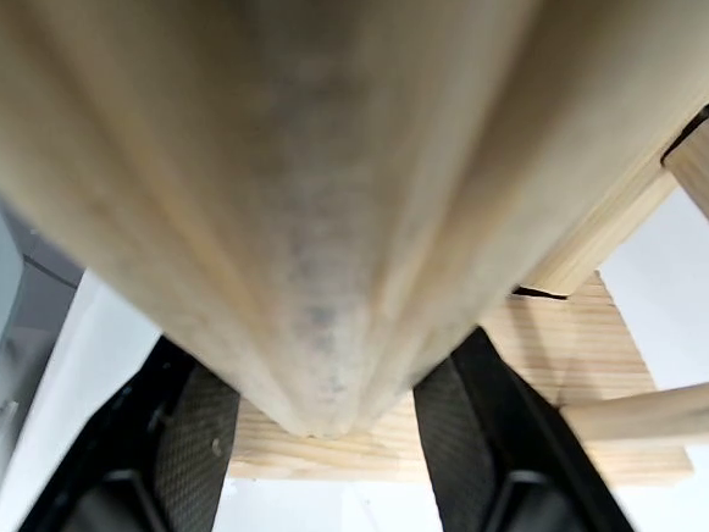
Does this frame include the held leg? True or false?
true

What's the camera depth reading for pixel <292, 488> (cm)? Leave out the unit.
17.2

